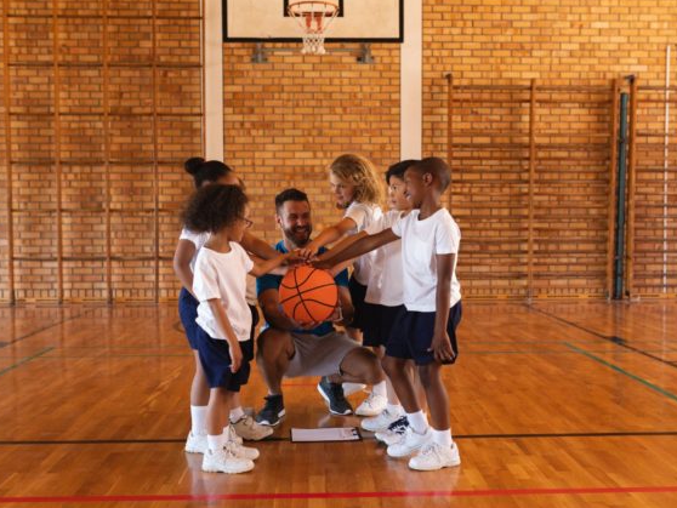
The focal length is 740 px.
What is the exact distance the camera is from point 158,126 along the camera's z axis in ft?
30.7

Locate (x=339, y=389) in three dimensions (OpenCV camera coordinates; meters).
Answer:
(0.00, 0.76, 4.16)

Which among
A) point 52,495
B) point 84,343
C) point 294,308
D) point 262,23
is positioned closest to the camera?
point 52,495

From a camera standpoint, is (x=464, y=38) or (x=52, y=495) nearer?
(x=52, y=495)

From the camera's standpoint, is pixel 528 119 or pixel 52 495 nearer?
pixel 52 495

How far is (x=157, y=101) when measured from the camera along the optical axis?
9.31m

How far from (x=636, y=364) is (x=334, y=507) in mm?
3430

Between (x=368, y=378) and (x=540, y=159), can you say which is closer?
(x=368, y=378)

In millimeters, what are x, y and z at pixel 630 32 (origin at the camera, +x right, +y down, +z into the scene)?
(3733, -2840, 9465)

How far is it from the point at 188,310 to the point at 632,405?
2.56 m

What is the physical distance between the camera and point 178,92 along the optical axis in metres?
9.35

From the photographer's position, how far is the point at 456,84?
9.45m

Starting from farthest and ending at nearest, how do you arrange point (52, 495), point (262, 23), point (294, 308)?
point (262, 23)
point (294, 308)
point (52, 495)

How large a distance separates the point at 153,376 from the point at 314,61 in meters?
5.41

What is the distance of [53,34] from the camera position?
30.2ft

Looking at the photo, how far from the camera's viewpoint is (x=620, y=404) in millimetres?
4225

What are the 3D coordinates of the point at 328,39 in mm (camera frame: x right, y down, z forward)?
(-128, -2674, 9290)

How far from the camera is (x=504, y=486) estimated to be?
293 cm

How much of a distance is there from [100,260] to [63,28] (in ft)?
9.54

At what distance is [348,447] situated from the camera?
3.48m

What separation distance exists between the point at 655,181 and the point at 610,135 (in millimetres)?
851

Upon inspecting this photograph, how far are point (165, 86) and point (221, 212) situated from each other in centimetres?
676

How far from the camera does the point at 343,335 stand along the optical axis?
4024 mm
